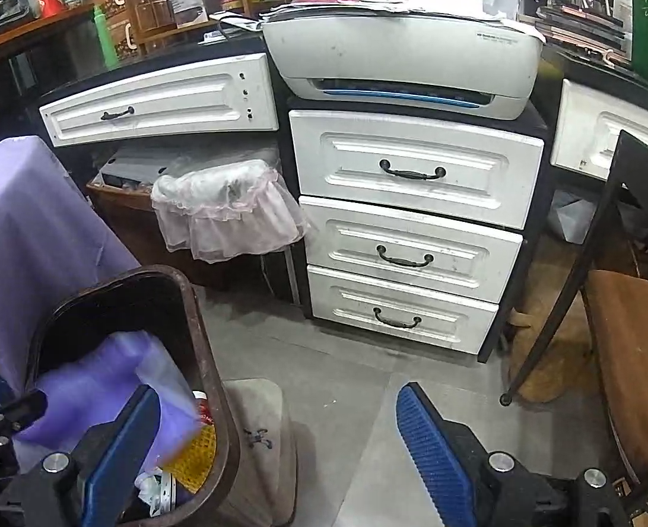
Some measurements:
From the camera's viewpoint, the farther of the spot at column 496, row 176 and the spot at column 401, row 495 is the spot at column 401, row 495.
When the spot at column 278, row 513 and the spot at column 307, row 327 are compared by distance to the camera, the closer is the spot at column 278, row 513.
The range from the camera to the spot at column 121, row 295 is 0.386m.
